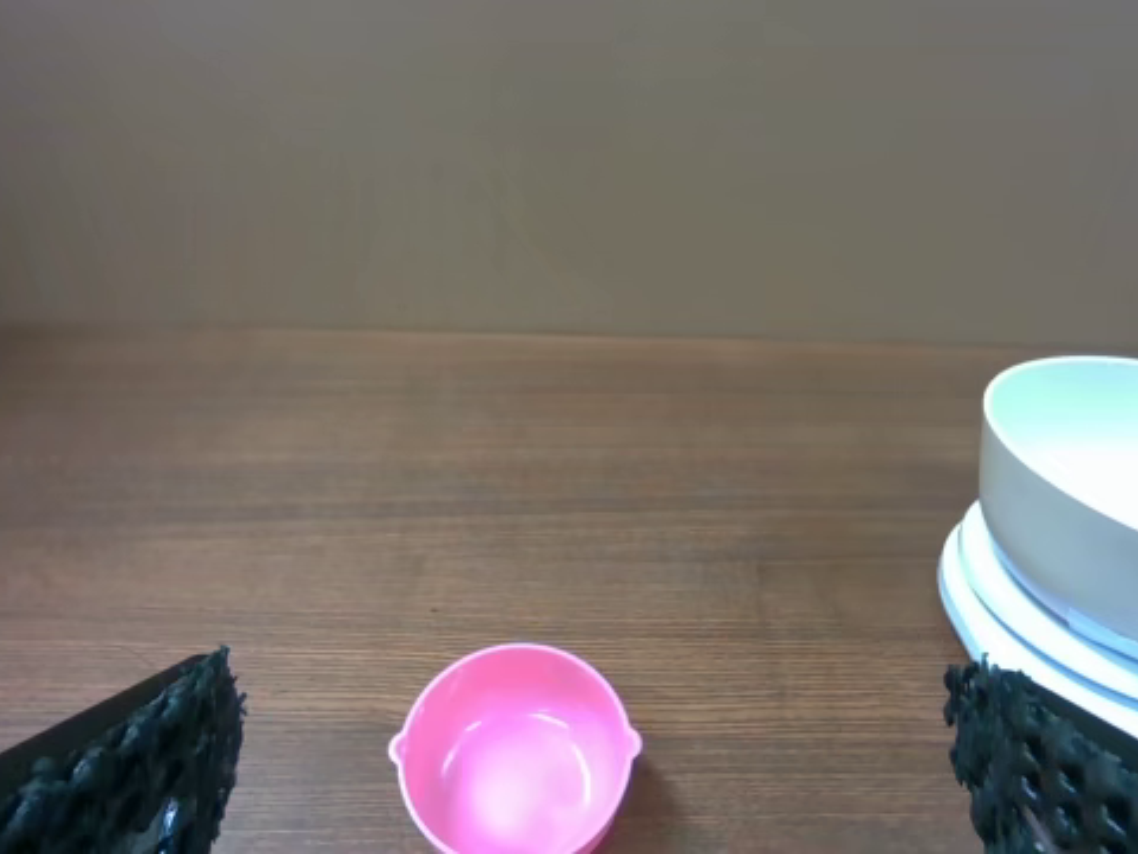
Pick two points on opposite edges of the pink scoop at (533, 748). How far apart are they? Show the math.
Real size ≈ 8.2 cm
Opposite edges: (390, 748), (638, 748)
Apparent size = 638 - 390 = 248 px
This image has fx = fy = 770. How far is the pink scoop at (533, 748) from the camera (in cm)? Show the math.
Distance from the camera = focal length × real size / apparent size = 770 × 8.2 / 248 = 25.5 cm
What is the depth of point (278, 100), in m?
0.536
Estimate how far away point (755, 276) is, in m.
0.605
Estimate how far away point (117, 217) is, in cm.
57.5
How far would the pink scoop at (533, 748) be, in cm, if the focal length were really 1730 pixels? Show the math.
Distance from the camera = focal length × real size / apparent size = 1730 × 8.2 / 248 = 57.2 cm
